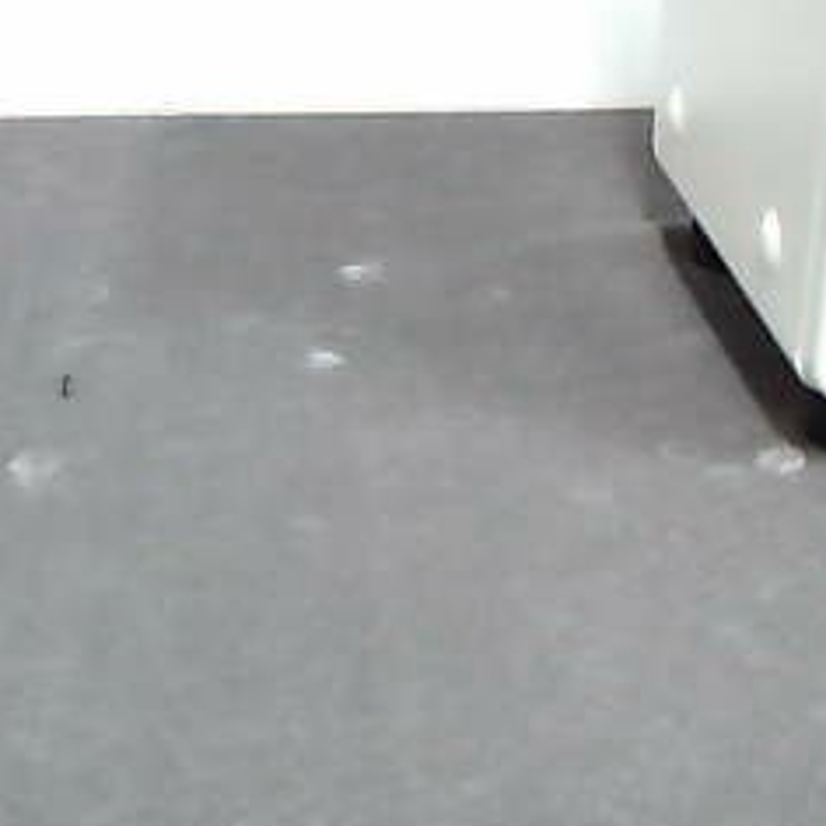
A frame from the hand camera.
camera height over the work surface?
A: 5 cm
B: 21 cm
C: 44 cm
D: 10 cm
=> B: 21 cm
